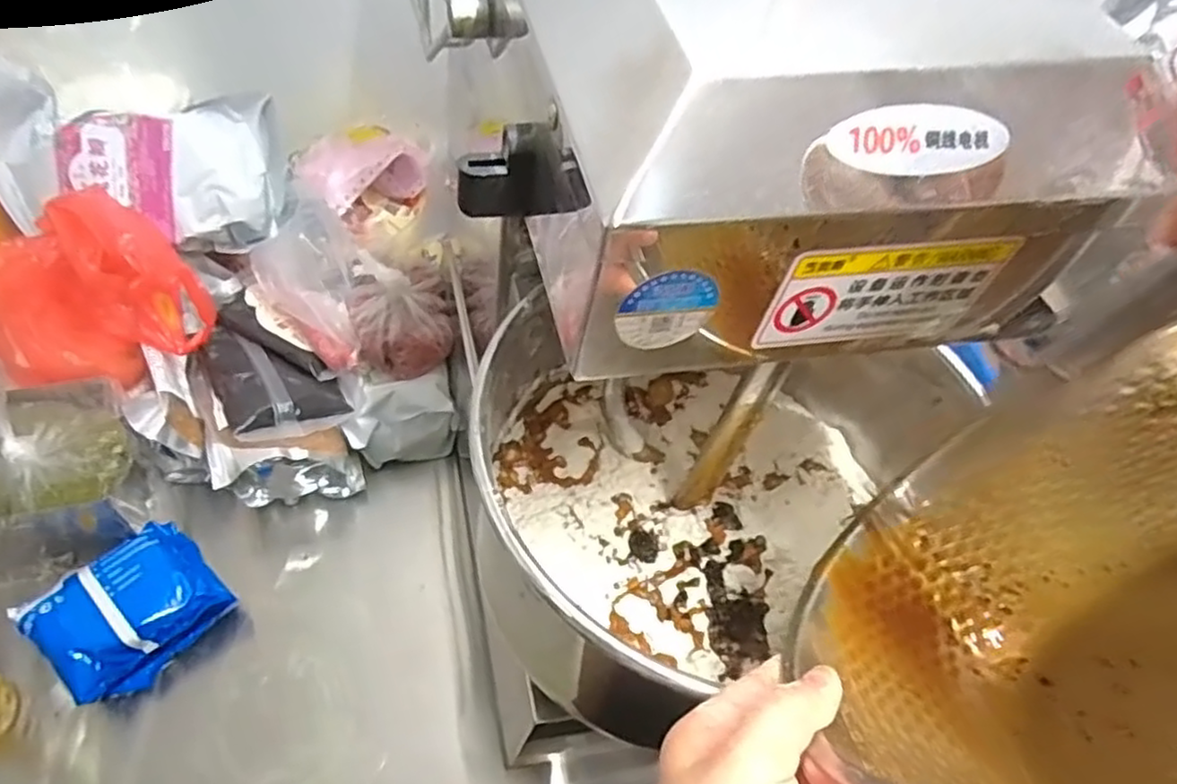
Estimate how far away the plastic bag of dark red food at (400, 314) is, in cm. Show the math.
Edges: (368, 252), (368, 373)
True size ≈ 12.0 cm
Size in the image = 373 − 252 = 121 px
Focal length ≈ 700 px
Distance from the camera = focal length × true size ÷ size in the image = 700 × 12.0 ÷ 121 = 69.4 cm
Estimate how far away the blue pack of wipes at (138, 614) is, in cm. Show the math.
Edges: (53, 671), (204, 558)
True size ≈ 15.6 cm
Size in the image = √((204 − 53)² + (671 − 558)²) = 189 px
Distance from the camera = focal length × true size ÷ size in the image = 700 × 15.6 ÷ 189 = 57.8 cm
